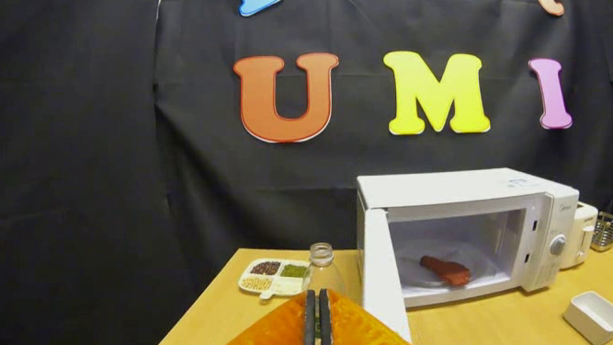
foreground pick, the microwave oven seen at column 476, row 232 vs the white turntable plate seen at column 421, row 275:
the white turntable plate
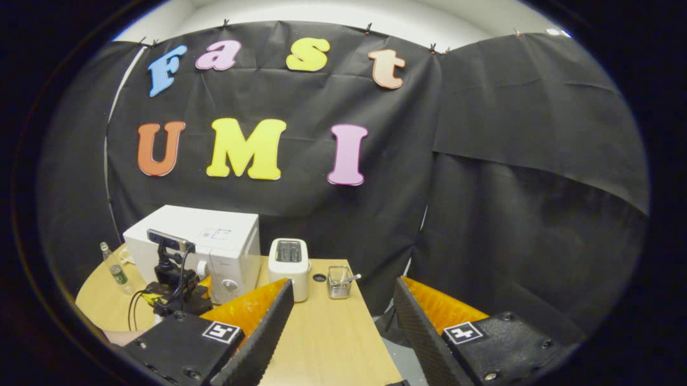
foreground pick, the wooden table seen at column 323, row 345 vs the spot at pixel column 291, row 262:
the wooden table seen at column 323, row 345
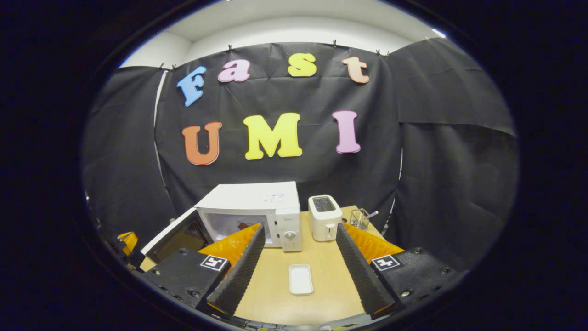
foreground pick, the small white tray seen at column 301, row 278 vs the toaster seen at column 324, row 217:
the small white tray
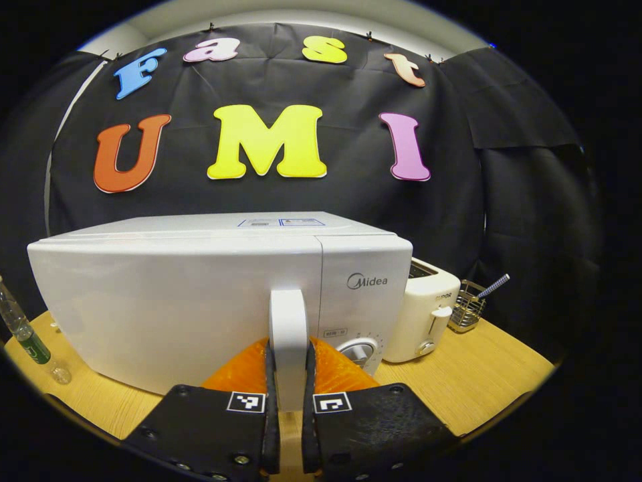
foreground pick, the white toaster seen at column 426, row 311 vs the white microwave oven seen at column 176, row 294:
the white microwave oven
